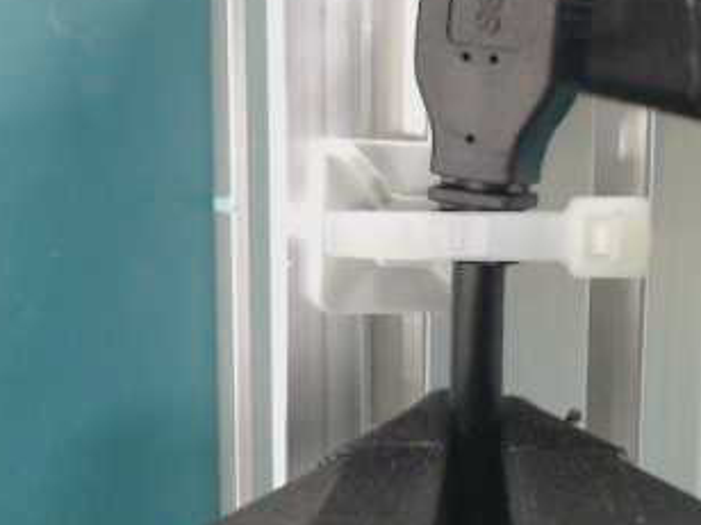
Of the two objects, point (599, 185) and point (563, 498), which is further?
point (599, 185)

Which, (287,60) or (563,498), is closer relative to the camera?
(563,498)

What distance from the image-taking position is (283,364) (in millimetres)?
172

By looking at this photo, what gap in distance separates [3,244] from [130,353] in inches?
0.83

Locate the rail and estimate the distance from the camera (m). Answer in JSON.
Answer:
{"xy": [267, 162], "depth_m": 0.176}

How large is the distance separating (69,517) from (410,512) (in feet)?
0.306

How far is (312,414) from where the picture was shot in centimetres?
17.5

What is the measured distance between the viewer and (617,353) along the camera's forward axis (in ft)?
0.622

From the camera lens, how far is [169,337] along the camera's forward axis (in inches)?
7.73

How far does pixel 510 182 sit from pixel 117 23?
6.1cm

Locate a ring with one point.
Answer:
[483,239]

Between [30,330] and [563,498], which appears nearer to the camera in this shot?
[563,498]

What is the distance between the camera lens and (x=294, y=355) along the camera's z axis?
172 millimetres

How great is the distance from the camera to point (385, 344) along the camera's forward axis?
179mm

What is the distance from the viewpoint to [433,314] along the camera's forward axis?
0.177m

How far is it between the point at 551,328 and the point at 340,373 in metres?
0.028

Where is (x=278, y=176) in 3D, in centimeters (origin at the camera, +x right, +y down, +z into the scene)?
(-0.8, -1.0, 17.1)

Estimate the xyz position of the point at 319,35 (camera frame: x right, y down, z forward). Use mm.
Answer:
(-3, -26, 174)

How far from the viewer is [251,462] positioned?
0.612 feet
